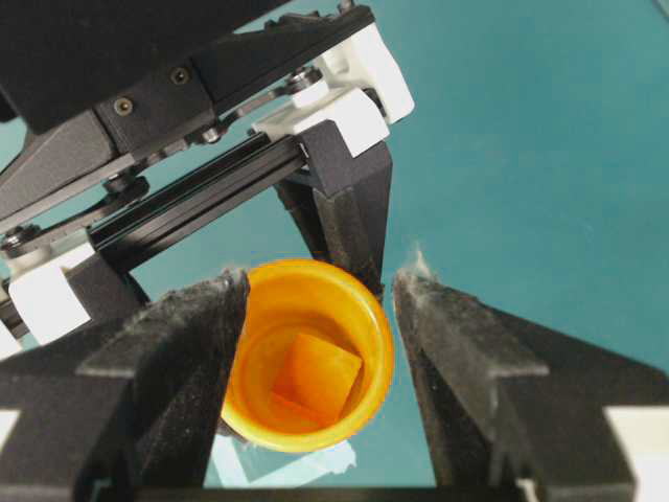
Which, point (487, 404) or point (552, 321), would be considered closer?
point (487, 404)

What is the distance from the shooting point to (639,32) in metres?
0.43

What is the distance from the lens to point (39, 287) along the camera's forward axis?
0.585ft

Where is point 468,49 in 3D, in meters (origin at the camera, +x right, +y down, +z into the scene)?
(0.088, -0.134, 0.430)

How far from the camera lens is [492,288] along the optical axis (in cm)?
37.8

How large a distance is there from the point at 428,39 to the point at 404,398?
0.23 metres

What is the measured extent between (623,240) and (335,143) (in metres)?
0.24

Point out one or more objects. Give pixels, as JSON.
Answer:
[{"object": "block", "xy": [319, 378]}, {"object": "cup", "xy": [376, 335]}]

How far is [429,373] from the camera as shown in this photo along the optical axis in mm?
130

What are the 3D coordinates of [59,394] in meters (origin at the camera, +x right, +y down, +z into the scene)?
(-0.034, 0.017, 0.084)

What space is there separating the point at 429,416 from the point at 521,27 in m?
0.36

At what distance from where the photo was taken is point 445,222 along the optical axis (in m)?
0.39

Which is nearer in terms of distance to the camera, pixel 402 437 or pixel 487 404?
pixel 487 404

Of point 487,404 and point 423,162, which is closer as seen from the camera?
point 487,404

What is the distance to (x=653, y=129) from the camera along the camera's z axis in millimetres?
405

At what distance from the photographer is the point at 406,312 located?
0.15 m

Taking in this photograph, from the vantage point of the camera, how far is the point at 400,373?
36.3 centimetres

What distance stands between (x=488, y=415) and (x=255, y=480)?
27.7cm
